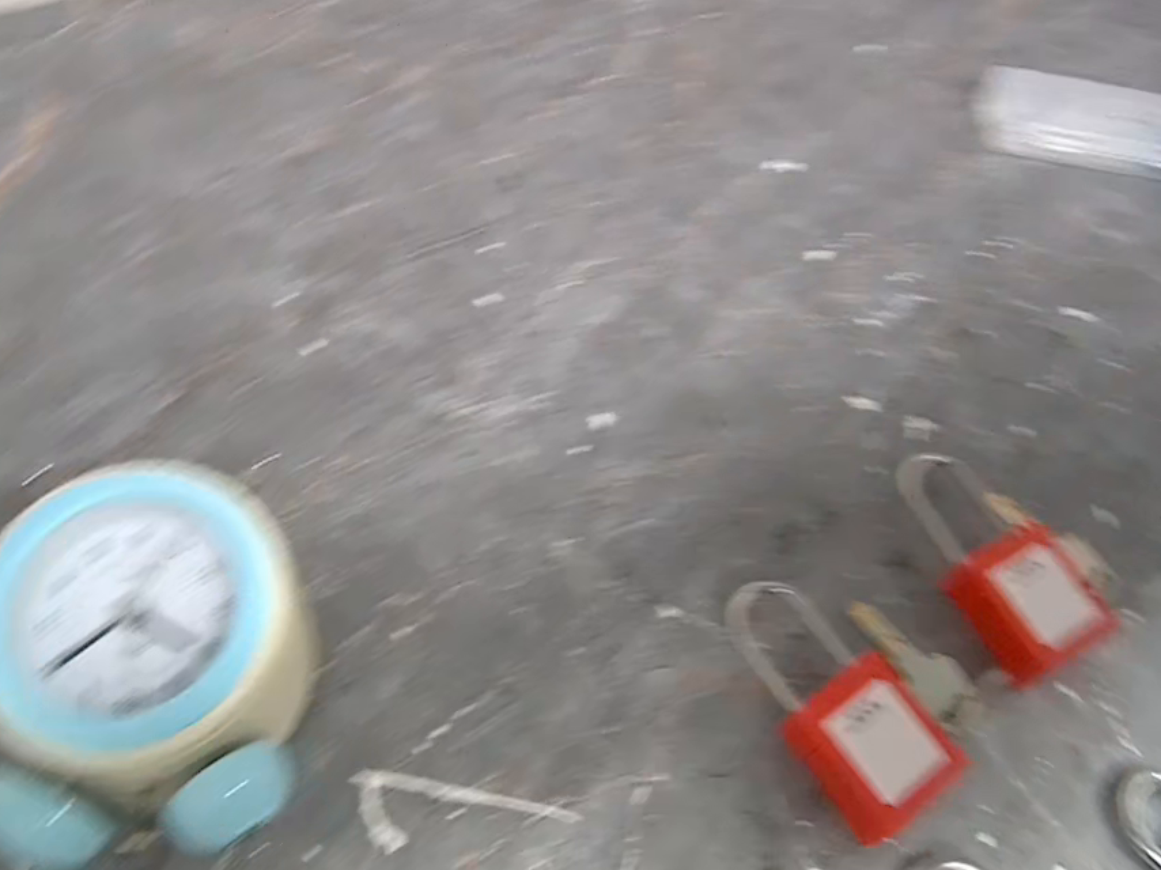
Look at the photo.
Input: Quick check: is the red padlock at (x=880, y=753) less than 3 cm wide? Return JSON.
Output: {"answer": false}
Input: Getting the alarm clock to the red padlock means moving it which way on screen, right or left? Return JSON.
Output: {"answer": "right"}
